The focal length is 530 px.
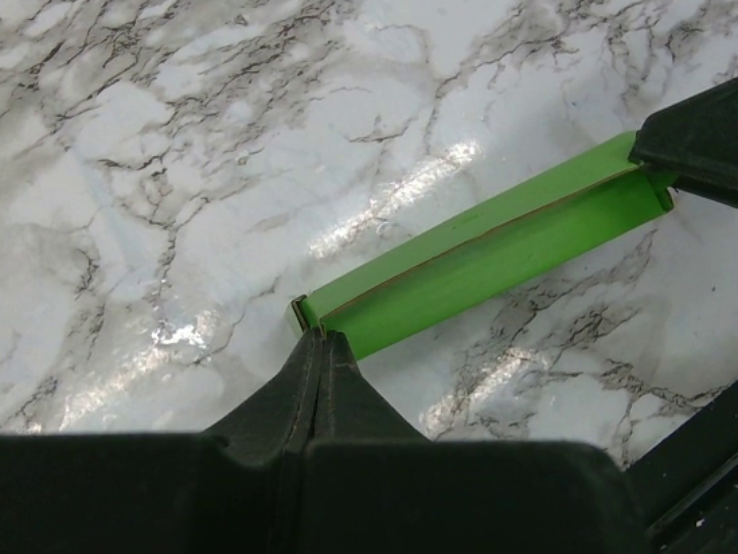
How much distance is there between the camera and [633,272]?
0.259 meters

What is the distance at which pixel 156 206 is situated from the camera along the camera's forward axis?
8.98 inches

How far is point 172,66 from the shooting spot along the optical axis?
23.9cm

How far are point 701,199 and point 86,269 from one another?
0.295 m

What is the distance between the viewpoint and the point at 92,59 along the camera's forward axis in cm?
23.3

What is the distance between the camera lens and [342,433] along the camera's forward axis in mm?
78

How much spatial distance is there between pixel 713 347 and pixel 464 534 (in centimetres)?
28.1

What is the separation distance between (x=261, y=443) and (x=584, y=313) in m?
0.213

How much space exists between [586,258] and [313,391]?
197 mm

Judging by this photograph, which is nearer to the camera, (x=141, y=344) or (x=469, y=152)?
(x=141, y=344)

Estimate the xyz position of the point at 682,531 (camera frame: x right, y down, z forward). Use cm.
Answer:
(14.5, 11.8, 24.6)

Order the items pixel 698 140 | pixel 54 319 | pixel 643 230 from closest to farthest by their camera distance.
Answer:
pixel 698 140, pixel 54 319, pixel 643 230

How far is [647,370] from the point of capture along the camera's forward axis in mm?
252

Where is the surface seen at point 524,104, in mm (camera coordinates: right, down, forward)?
(77, -86, 263)

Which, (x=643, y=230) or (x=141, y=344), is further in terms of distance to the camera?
(x=643, y=230)

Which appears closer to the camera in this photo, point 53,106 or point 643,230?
point 53,106

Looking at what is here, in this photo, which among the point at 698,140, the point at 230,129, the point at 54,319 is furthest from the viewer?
the point at 230,129

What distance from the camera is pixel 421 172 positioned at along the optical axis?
25.0 cm

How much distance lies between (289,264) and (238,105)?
0.078 metres

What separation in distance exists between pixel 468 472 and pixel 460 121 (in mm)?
243

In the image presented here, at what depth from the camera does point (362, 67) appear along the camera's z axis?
25.3 centimetres

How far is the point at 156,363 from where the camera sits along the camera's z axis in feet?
0.717

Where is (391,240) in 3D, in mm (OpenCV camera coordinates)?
(10, -17, 242)
